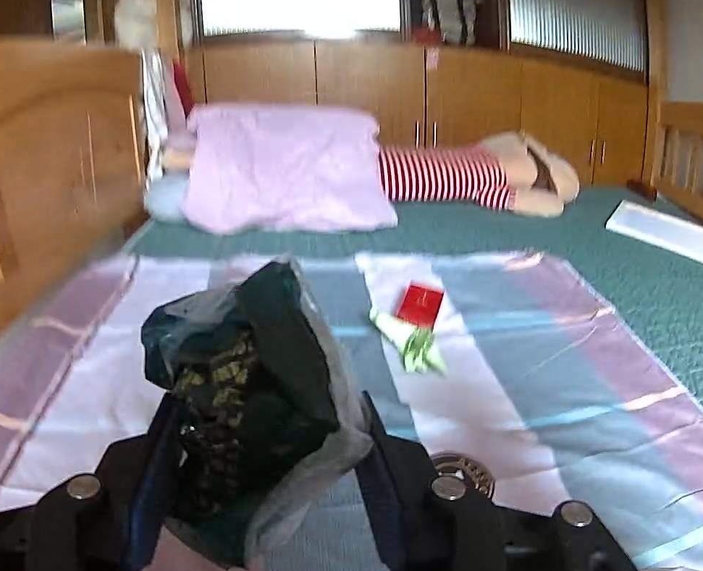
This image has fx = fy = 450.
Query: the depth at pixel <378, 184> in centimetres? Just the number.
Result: 111.2
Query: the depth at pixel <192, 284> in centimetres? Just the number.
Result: 72.2
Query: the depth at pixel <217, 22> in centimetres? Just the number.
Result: 135.4
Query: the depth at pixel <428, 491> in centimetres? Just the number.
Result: 7.9
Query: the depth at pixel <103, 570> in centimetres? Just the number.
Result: 5.5
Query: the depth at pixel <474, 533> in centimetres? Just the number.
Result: 6.7
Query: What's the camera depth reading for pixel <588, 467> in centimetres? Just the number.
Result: 38.8
